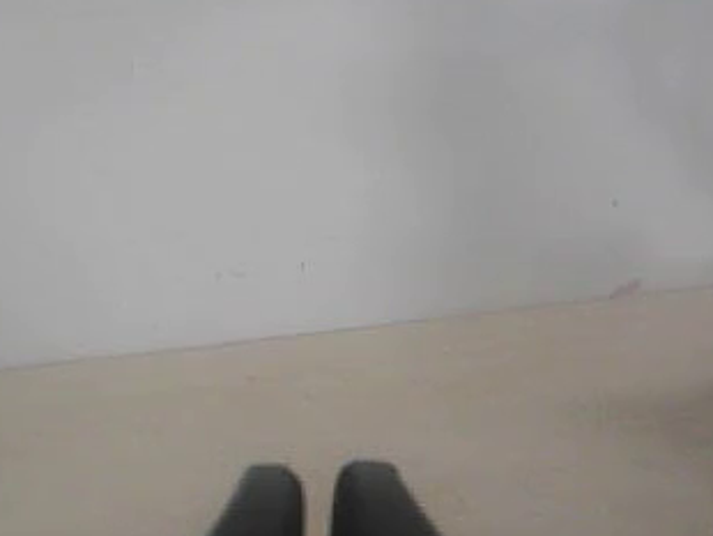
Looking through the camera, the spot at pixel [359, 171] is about 0.680 metres away.
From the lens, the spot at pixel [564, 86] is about 0.694 metres away.
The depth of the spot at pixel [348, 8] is 0.642 metres.
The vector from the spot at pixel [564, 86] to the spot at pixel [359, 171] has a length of 0.136 metres.
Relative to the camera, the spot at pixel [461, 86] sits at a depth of 0.677 metres.
